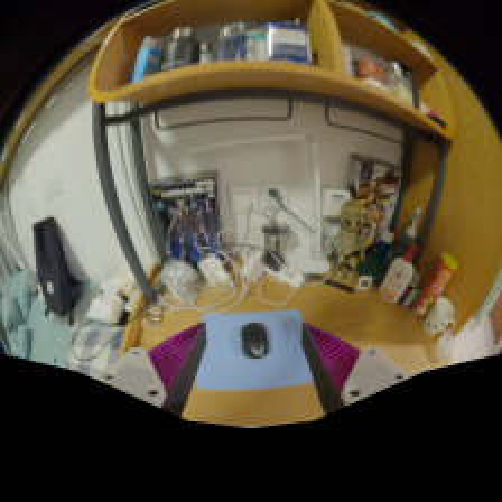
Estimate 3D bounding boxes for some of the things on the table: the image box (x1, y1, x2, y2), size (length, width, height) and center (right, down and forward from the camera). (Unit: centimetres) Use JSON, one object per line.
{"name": "white power adapter", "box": [242, 249, 267, 282], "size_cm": [7.3, 3.8, 10.0], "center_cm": [0.4, 5.3, 57.3]}
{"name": "white power adapter", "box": [197, 255, 233, 289], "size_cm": [10.9, 5.7, 6.3], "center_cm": [-10.7, 7.5, 58.1]}

